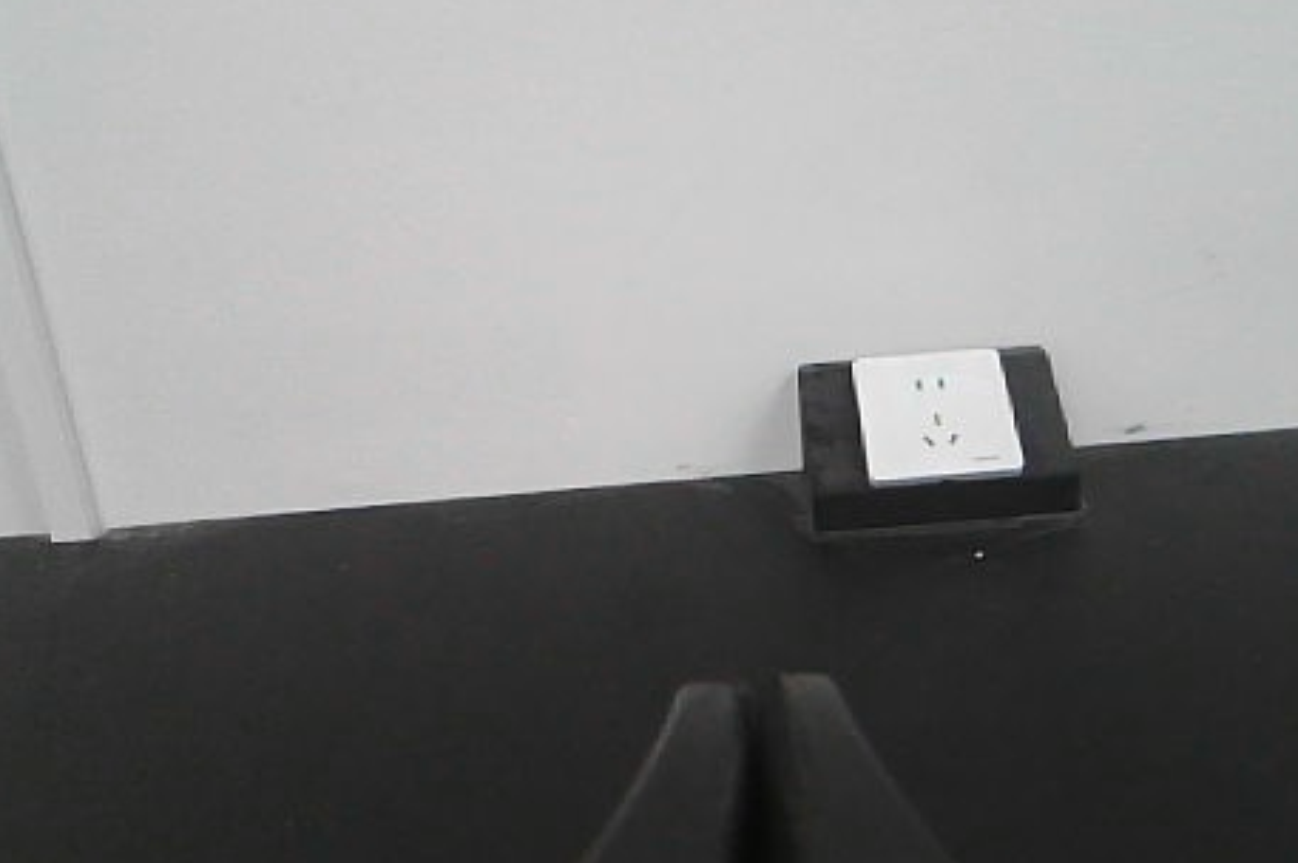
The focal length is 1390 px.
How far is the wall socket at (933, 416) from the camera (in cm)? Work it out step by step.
Actual size ≈ 8.5 cm
Opposite edges: (862, 423), (1012, 409)
Size in the image = √((1012 − 862)² + (423 − 409)²) = 151 px
Depth = focal length × actual size ÷ size in the image = 1390 × 8.5 ÷ 151 = 78.2 cm
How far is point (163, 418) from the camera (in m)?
0.813
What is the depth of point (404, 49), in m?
0.739
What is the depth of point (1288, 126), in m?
0.781
